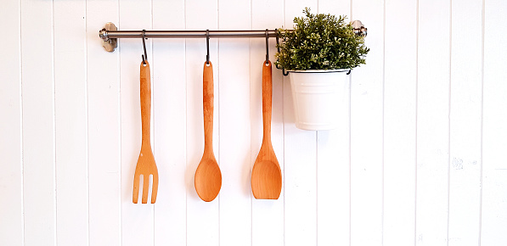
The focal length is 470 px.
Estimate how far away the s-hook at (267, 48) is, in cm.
99.7
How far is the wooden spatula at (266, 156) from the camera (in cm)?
103.2
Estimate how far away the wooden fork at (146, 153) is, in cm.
102.5
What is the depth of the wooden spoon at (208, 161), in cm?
103.1
